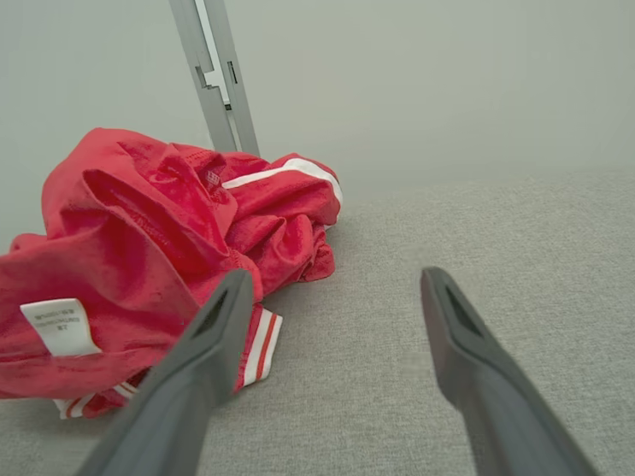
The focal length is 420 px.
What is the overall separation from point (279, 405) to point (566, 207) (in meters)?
0.313

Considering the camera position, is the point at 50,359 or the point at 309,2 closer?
the point at 50,359

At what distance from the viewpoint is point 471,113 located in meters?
0.713

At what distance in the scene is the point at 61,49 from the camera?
0.701m

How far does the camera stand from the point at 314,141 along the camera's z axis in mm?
753

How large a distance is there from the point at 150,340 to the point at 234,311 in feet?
0.426

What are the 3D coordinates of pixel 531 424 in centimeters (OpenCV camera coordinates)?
(3.4, 3.0, 6.6)

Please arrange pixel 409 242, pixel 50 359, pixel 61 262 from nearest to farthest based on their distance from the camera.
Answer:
pixel 61 262, pixel 50 359, pixel 409 242

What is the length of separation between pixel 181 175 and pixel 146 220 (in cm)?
6.5

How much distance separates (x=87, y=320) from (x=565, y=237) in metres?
0.343

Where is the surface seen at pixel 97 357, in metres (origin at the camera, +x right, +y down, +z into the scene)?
(-0.107, 0.058, 0.204)

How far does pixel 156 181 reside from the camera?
0.808 feet

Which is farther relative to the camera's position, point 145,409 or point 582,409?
point 582,409

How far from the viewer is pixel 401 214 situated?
419mm

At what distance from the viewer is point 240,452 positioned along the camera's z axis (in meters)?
0.219

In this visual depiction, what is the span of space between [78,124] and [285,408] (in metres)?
0.728

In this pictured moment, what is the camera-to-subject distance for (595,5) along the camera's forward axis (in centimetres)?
62.6

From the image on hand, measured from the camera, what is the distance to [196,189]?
0.250 meters

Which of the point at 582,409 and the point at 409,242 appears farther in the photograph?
the point at 409,242

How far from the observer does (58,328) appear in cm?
19.5

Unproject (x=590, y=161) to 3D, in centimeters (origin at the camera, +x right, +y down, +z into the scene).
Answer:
(48.0, -13.4, 73.7)

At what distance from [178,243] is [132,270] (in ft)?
0.089

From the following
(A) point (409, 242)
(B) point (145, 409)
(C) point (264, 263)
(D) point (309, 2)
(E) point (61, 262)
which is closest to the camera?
(B) point (145, 409)
